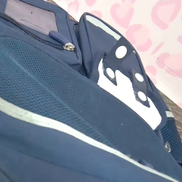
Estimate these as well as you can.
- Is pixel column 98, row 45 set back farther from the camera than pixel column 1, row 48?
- Yes
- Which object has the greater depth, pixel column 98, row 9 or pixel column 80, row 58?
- Pixel column 98, row 9
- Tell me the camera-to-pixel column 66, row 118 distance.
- 0.122 m
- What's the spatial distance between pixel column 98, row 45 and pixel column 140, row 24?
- 0.318 m
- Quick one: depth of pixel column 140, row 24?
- 0.594 m
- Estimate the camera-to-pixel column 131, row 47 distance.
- 0.332 m
